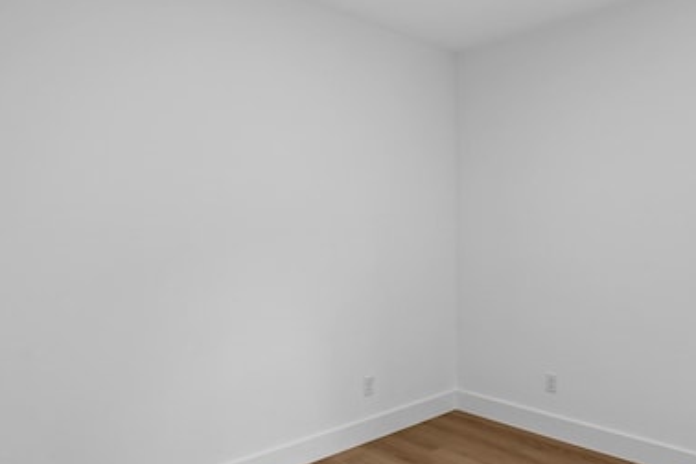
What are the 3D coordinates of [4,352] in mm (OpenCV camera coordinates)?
(-1301, 463, 2390)

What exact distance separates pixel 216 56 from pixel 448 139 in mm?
1789

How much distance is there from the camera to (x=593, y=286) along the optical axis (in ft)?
10.5

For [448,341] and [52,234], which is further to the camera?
[448,341]

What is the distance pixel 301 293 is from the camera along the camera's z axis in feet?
10.6

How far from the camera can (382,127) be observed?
11.9ft

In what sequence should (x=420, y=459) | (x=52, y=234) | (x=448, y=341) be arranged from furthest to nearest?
(x=448, y=341), (x=420, y=459), (x=52, y=234)

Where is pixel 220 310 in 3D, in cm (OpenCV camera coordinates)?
(-62, 39, 293)

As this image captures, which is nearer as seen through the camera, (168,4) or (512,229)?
(168,4)

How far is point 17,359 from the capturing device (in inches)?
95.0

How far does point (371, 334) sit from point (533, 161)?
153 cm

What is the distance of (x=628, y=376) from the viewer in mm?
3048

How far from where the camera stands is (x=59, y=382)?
2.50 meters

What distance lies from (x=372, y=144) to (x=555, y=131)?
3.79 feet

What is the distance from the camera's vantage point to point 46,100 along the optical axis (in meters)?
2.46

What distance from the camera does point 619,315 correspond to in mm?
3085

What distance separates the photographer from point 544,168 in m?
3.48

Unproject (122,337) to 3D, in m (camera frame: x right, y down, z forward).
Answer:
(-0.97, 0.46, 2.65)

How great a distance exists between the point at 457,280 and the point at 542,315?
0.75 metres

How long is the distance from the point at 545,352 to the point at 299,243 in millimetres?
1699

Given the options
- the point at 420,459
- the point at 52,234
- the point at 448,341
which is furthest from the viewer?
the point at 448,341

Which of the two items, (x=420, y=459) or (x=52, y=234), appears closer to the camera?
(x=52, y=234)

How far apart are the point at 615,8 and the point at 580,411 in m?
2.40
